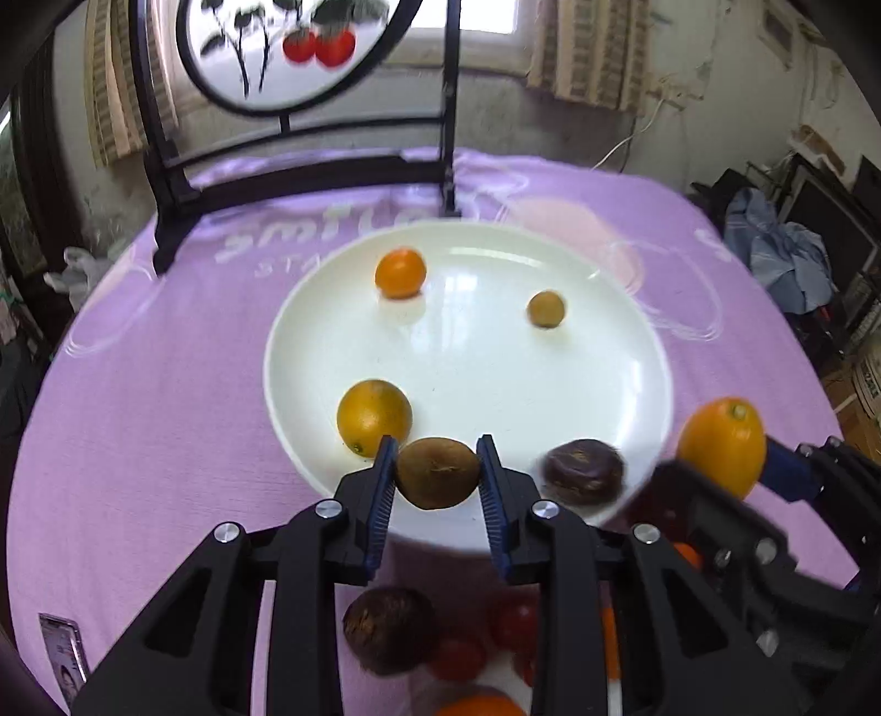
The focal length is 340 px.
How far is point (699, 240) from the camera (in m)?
0.337
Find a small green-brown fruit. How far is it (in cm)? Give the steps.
Position in the image: (545, 310)
Endpoints: (546, 290), (546, 328)
Size in the image = 328 - 290 = 38 px
Real size: about 2.7 cm
Depth = focal length * real size / size in the image = 340 * 2.7 / 38 = 24.2 cm
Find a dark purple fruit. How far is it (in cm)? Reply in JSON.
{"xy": [584, 471], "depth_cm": 14.5}
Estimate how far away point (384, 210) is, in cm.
33.4
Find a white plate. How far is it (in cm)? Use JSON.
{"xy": [551, 265], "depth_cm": 26.3}
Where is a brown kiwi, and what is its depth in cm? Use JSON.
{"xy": [438, 472], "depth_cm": 10.1}
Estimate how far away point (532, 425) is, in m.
0.193
